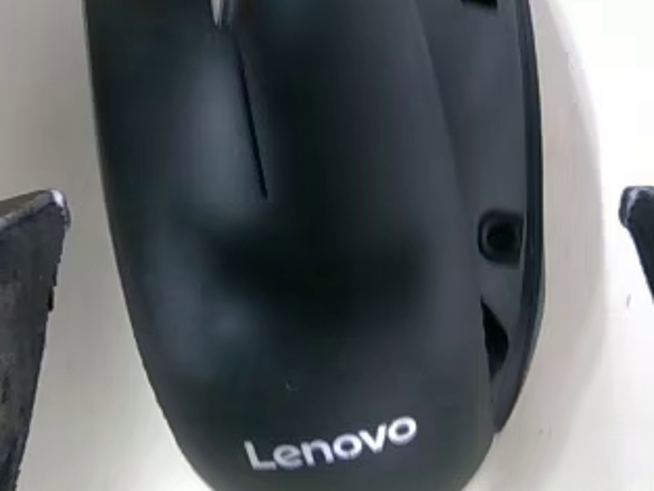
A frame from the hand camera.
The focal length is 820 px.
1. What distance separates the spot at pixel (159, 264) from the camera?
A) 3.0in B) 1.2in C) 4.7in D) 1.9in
C
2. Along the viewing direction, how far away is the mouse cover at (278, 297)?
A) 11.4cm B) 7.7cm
A
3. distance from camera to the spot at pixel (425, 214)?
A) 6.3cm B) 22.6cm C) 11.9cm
C
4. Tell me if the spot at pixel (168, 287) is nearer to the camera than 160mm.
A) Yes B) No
A
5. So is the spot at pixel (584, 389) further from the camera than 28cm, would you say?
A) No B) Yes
A
